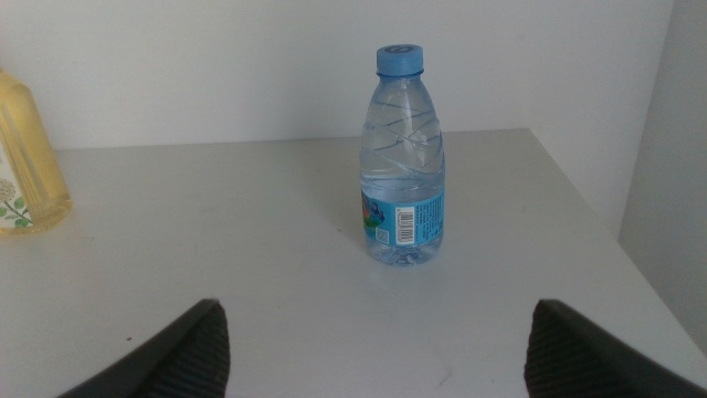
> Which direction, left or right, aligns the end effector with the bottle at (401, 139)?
It's right for the bottle at (401, 139).
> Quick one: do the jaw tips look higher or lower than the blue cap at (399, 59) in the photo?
In the photo, the jaw tips appear lower than the blue cap at (399, 59).
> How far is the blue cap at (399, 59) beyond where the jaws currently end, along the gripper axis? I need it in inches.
Still 9.2 in.
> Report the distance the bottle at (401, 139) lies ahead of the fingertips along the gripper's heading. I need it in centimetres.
Estimated 24.2 cm.
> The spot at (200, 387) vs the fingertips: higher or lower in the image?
In the image, the spot at (200, 387) appears lower than the fingertips.
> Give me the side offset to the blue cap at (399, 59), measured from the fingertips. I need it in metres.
It comes to 0.022 m right.
